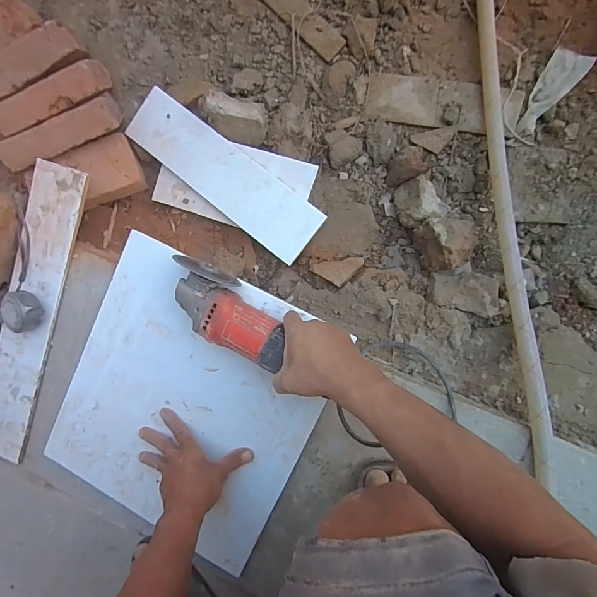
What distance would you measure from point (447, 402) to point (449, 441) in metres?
0.192

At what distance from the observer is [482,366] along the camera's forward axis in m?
0.507

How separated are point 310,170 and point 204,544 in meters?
0.597

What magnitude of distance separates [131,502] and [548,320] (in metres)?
0.688

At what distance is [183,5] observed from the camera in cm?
60.8

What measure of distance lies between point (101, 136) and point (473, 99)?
0.601m

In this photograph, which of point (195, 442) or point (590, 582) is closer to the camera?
point (590, 582)

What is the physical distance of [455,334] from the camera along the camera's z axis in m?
0.507

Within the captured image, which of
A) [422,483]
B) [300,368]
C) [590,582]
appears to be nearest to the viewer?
[590,582]

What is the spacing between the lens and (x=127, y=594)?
32.4 cm

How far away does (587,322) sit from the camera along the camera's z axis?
1.746 ft

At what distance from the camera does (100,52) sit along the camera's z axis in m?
0.619

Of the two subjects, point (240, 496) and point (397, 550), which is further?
point (240, 496)

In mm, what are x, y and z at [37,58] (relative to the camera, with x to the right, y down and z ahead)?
(-400, -367, 528)

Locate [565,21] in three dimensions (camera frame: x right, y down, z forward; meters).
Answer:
(0.392, -0.407, 0.535)

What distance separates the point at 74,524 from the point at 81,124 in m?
0.664

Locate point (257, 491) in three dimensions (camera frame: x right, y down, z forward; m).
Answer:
(-0.061, 0.284, 0.518)

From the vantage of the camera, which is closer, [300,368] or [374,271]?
[300,368]

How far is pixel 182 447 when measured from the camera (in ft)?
1.593

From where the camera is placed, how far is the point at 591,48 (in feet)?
1.759

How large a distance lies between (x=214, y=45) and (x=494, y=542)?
757mm

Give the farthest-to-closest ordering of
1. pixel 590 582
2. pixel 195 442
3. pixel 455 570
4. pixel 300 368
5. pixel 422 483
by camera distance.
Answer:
pixel 195 442, pixel 300 368, pixel 422 483, pixel 590 582, pixel 455 570

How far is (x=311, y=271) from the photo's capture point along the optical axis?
57.2 centimetres
